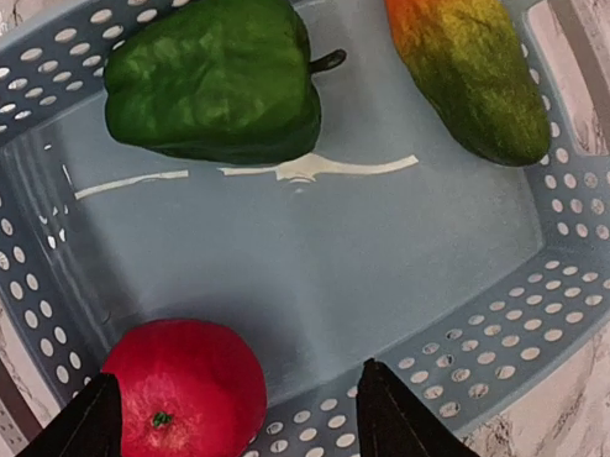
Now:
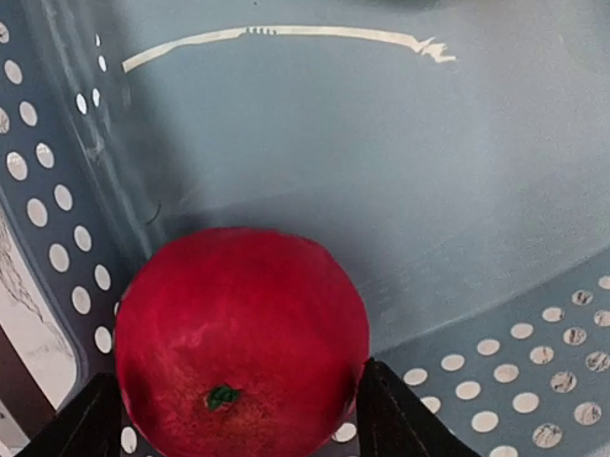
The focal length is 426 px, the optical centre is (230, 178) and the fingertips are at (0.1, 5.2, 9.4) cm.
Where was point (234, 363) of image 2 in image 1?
[165, 398]
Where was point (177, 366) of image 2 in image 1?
[134, 400]
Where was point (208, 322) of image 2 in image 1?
[150, 375]
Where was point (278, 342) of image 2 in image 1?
[193, 386]
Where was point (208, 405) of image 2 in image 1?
[153, 425]
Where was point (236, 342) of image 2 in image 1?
[166, 386]
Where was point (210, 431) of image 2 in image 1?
[156, 443]
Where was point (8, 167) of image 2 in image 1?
[11, 291]
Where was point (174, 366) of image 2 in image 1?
[132, 401]
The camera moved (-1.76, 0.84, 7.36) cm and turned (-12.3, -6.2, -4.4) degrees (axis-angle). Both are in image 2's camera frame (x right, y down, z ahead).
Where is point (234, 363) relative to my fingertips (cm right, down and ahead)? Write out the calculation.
Match in image 1: (165, 398)
Lens distortion: too large to triangulate
Depth ~ 8.8 cm
Right of the camera ~ 0.1 cm
Down from the camera ~ 4.1 cm
Offset = (right, down, depth) - fingertips = (0.1, 4.1, 8.8) - (0.1, 5.2, 9.4) = (0.0, -1.1, -0.6) cm
Between the fingers? maybe
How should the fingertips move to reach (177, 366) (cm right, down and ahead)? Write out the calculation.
Match in image 1: (134, 400)
Lens distortion: too large to triangulate
Depth ~ 8.9 cm
Right of the camera ~ -1.2 cm
Down from the camera ~ 4.2 cm
Offset = (right, down, depth) - fingertips = (-1.2, 4.2, 8.9) - (0.1, 5.2, 9.4) = (-1.3, -1.0, -0.5) cm
Between the fingers? maybe
